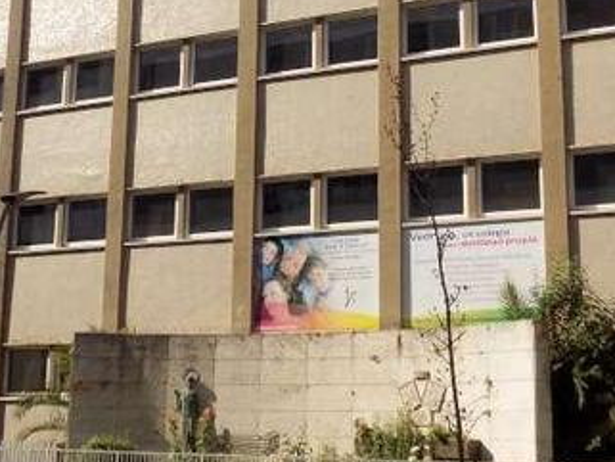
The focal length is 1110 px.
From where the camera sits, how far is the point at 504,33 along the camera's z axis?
24.3m

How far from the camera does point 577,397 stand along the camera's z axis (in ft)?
67.1

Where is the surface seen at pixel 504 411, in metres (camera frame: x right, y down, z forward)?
(3.37, 3.08, 19.36)

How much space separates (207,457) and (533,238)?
8201 millimetres

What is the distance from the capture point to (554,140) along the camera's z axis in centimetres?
2297

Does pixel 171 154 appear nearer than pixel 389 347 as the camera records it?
No

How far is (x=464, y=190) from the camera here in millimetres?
23812

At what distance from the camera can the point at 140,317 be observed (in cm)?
2665

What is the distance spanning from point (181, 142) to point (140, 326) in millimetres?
4601

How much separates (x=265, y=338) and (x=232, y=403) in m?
1.46

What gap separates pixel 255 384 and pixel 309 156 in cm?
586

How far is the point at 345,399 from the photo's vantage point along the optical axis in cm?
2145

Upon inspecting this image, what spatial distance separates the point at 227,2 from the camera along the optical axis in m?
27.3

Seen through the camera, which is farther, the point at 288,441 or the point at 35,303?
the point at 35,303

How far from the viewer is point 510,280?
22.7m

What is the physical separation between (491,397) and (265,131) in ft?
30.7

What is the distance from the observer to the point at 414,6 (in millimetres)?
25215

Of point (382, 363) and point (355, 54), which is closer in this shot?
point (382, 363)

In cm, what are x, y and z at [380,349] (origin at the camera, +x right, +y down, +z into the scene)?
(138, 226, 2137)

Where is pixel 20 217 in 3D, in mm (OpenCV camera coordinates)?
(-7645, -359, 29090)

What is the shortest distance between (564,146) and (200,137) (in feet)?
29.1
